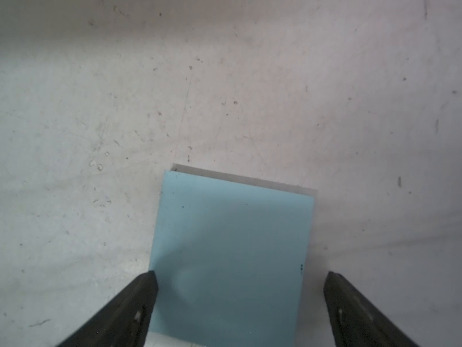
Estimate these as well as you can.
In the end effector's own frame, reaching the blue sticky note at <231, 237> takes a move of 0.2 in to the left, 0.6 in up and 0.5 in forward.
